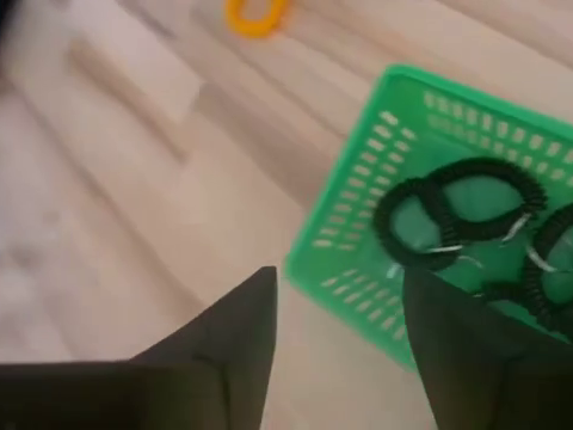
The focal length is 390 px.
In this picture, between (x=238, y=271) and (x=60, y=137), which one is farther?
(x=60, y=137)

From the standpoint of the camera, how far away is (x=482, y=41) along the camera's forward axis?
20.4cm

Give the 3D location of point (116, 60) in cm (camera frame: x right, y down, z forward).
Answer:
(-15.1, -13.8, 35.2)

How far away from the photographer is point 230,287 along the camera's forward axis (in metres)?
0.278

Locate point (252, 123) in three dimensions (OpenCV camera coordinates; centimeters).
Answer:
(-2.4, -6.4, 27.5)

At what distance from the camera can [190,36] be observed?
309 mm

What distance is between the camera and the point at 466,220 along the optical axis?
19.4cm

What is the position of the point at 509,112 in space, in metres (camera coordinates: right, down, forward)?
(0.087, -0.040, 0.145)

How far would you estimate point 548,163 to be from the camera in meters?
0.165

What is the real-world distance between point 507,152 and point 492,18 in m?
0.079

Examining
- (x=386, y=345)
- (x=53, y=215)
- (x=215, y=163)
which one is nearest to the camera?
(x=386, y=345)

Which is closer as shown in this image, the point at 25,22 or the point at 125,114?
the point at 125,114

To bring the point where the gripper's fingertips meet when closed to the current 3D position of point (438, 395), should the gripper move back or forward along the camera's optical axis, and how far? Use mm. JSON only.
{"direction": "back", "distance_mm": 26}

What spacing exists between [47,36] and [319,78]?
324mm

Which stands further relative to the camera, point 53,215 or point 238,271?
point 53,215

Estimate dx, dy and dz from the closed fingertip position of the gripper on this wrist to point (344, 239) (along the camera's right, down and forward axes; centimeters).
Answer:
(1.6, -0.5, 10.6)

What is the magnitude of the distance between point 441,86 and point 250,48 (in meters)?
0.165

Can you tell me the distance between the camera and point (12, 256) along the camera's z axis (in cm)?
42.0

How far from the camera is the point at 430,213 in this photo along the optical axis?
0.660ft

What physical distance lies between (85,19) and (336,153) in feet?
0.982

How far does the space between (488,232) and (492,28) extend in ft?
0.364

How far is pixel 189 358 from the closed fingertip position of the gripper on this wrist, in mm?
59

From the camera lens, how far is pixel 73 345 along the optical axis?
0.362m

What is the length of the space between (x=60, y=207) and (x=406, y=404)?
350 millimetres

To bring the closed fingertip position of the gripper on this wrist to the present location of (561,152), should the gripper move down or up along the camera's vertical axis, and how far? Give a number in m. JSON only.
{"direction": "up", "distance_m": 0.044}

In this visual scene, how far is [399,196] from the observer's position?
210 millimetres

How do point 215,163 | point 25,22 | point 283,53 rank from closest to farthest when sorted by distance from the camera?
point 283,53 < point 215,163 < point 25,22
